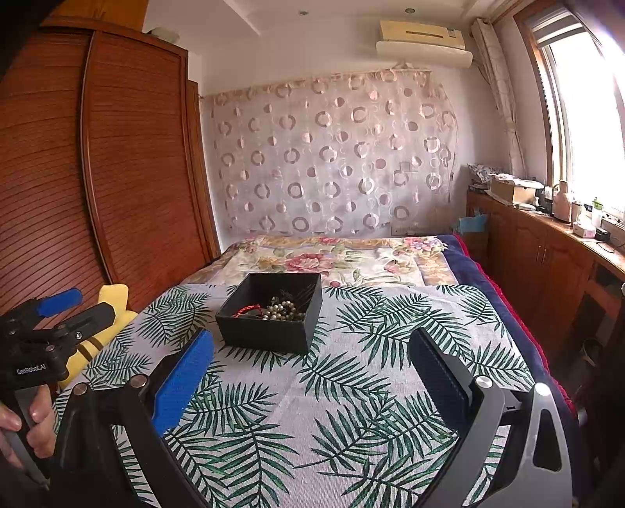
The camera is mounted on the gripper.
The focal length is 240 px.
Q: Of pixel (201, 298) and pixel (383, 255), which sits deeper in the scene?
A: pixel (383, 255)
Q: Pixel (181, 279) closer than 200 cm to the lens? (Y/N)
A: Y
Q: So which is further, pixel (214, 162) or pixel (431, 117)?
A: pixel (214, 162)
